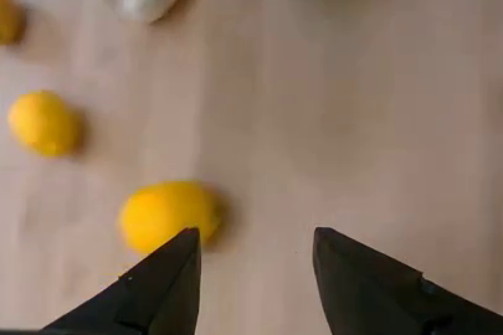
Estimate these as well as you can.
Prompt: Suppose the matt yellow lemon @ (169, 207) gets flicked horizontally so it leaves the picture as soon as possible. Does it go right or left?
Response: left

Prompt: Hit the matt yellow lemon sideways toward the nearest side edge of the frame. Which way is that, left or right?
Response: left

